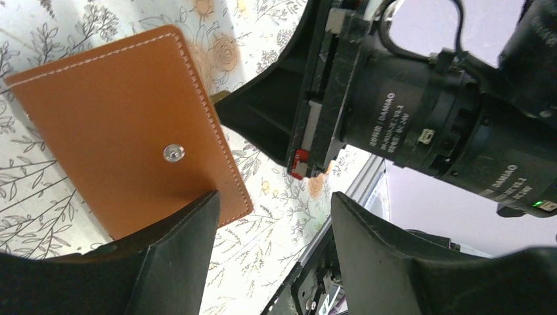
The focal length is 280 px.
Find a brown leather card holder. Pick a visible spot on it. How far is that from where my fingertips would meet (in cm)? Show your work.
Where the fingertips would meet: pixel (275, 196), depth: about 14.9 cm
Brown leather card holder: pixel (119, 125), depth: about 12.6 cm
Ahead = object depth - fingertip depth = 12.6 - 14.9 = -2.3 cm
Right of the fingertips: about -7.0 cm
Down from the fingertips: about -3.4 cm
Straight-line distance = sqrt(ahead^2 + right^2 + down^2) = sqrt((-2.3)^2 + (-7.0)^2 + (-3.4)^2) = 8.1 cm
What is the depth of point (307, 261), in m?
0.354
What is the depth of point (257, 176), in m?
0.272
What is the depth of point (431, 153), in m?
0.136
